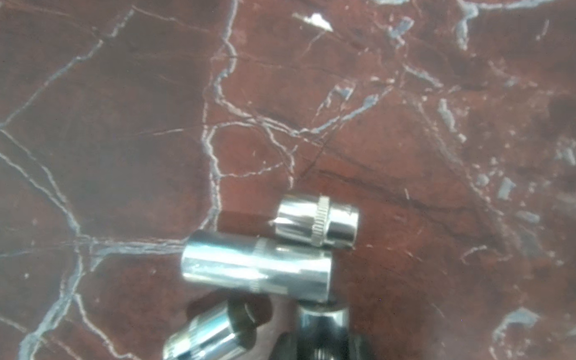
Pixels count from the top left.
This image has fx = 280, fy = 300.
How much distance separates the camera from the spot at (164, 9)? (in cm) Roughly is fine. 11 centimeters
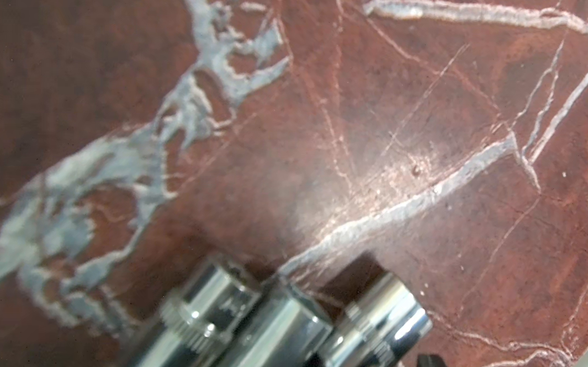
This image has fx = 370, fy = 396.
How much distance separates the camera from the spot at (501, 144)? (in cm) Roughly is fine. 10 centimeters
